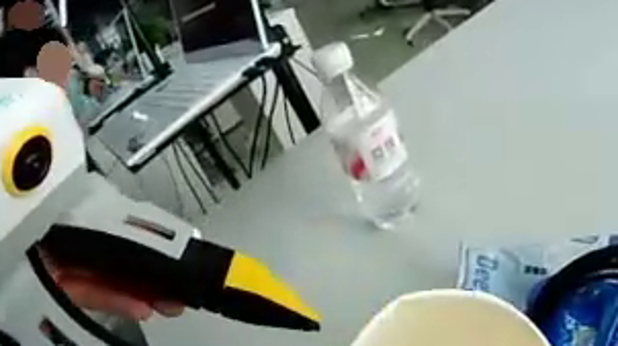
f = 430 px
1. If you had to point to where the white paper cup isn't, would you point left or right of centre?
left
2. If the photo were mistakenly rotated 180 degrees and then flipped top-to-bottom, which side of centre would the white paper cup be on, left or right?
left
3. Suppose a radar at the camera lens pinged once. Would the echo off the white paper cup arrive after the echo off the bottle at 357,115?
no
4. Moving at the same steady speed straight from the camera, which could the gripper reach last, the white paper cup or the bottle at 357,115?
the bottle
